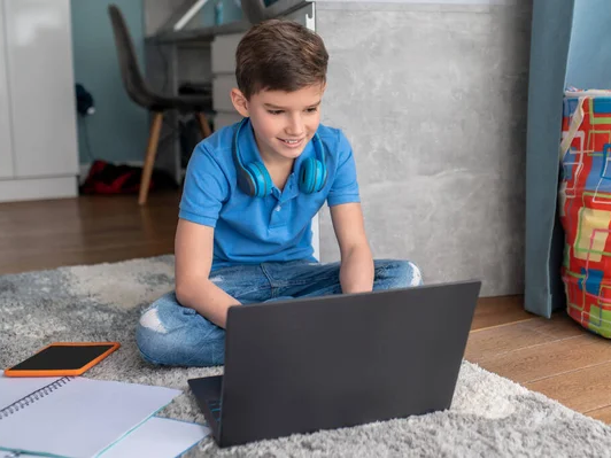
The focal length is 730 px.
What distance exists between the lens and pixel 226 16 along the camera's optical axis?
11.6 feet

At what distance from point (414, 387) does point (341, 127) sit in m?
0.69

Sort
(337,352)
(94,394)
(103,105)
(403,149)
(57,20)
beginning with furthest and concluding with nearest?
(103,105)
(57,20)
(403,149)
(94,394)
(337,352)

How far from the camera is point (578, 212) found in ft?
4.69

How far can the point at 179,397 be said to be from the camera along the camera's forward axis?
1043mm

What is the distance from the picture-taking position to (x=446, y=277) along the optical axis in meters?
1.66

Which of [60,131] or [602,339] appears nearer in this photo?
[602,339]

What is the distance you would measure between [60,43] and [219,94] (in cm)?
115

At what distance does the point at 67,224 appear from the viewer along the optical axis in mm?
2548

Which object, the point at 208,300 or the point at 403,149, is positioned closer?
the point at 208,300

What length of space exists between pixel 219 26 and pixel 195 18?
0.96 m

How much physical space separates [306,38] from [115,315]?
2.33 feet

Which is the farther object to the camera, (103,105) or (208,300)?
(103,105)

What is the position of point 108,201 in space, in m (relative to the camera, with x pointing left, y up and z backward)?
(0.82, 0.12, -3.06)

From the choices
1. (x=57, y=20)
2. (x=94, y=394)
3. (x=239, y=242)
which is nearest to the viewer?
(x=94, y=394)

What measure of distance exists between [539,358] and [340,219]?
16.8 inches

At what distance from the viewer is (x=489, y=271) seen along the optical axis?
1684 mm

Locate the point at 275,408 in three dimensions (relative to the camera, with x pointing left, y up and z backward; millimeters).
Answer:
(37, -219, -897)

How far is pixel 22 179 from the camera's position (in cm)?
307

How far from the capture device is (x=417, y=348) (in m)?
0.91

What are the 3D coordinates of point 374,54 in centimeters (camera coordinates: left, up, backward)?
(-14, 36, -151)

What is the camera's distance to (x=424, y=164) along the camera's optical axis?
1.59 metres

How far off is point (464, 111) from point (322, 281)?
1.81 feet
